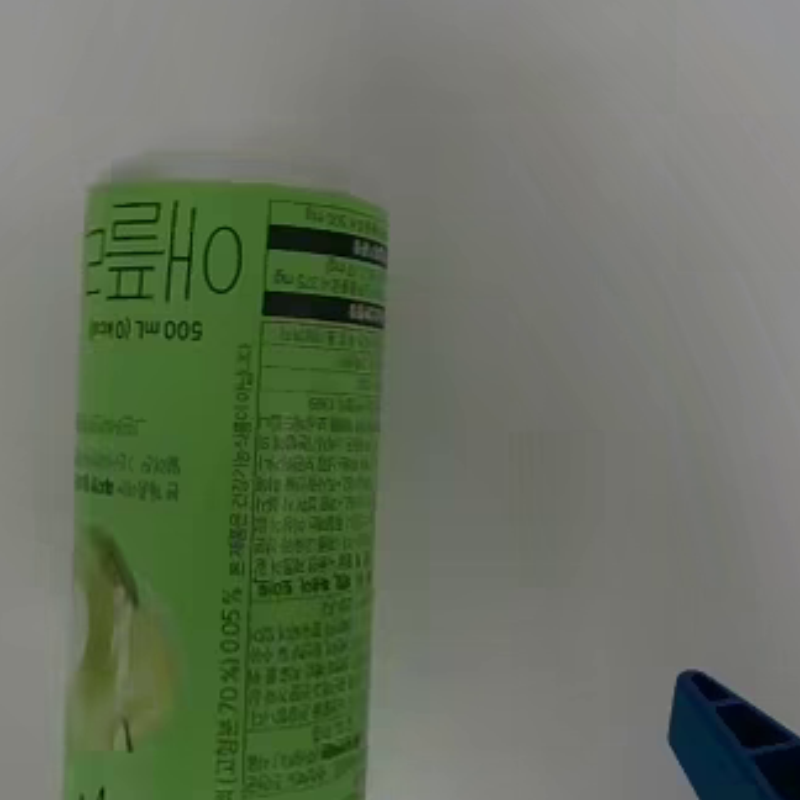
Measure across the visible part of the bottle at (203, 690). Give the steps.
Physical size ≈ 5.8 cm
Endpoints: (70, 686), (369, 697)
Size in pixels = √((369 - 70)² + (697 - 686)²) = 299 px
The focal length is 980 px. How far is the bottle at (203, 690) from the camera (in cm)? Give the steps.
Distance from the camera = focal length × physical size / size in pixels = 980 × 5.8 / 299 = 19.0 cm
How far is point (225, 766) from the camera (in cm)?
17.4
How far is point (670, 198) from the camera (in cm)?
22.9
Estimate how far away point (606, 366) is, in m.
0.230
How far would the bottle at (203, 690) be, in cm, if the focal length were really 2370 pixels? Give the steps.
Distance from the camera = focal length × physical size / size in pixels = 2370 × 5.8 / 299 = 46.0 cm
